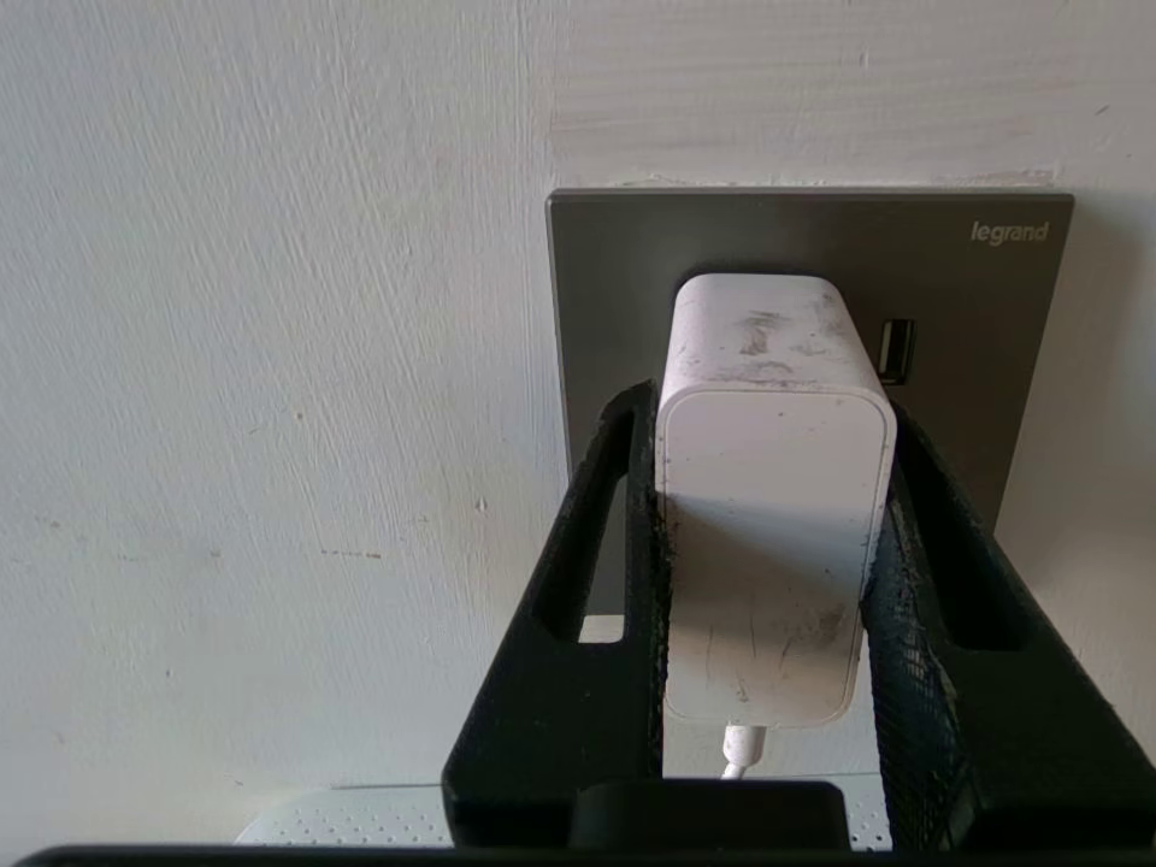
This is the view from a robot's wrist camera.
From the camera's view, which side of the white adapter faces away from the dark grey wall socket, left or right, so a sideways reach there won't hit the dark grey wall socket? left
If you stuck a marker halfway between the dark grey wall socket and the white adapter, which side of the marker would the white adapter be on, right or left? left
